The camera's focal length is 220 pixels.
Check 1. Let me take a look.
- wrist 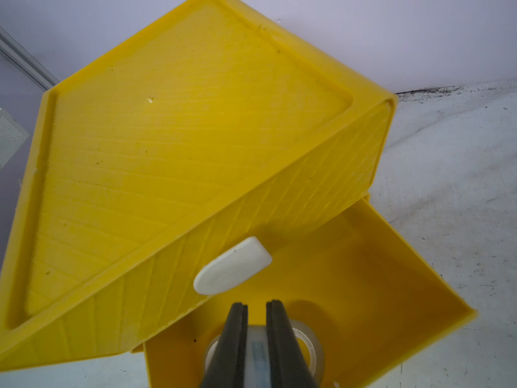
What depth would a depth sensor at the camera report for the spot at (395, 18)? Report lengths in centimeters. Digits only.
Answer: 28
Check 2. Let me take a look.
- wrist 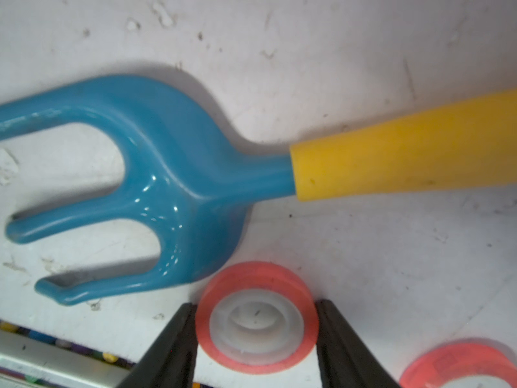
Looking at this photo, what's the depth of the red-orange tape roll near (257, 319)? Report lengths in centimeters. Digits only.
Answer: 10
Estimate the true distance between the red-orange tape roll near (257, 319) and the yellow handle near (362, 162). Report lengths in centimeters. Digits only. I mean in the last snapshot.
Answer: 8
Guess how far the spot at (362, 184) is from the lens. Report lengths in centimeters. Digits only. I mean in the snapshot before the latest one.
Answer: 12
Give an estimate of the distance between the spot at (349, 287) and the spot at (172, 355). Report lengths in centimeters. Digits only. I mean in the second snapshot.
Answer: 7
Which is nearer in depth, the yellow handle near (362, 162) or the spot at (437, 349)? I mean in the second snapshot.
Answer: yellow handle near (362, 162)
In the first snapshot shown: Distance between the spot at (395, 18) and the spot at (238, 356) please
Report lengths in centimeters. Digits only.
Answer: 38
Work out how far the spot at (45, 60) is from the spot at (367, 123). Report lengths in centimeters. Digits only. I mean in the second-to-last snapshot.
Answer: 68
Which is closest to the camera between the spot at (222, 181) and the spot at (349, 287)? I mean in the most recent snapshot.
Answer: spot at (222, 181)
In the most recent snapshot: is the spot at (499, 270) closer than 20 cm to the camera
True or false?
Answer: True
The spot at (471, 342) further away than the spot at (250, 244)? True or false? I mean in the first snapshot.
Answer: True
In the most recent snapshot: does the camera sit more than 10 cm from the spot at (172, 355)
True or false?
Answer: False
